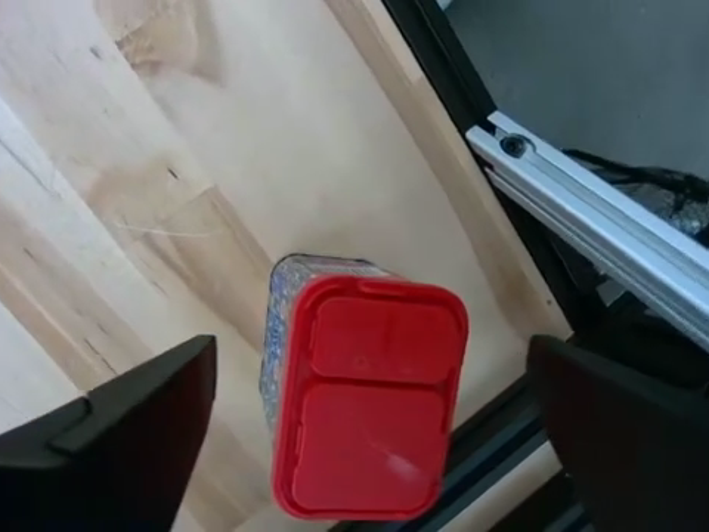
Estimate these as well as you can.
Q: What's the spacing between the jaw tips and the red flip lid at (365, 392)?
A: The red flip lid at (365, 392) is 2cm away.
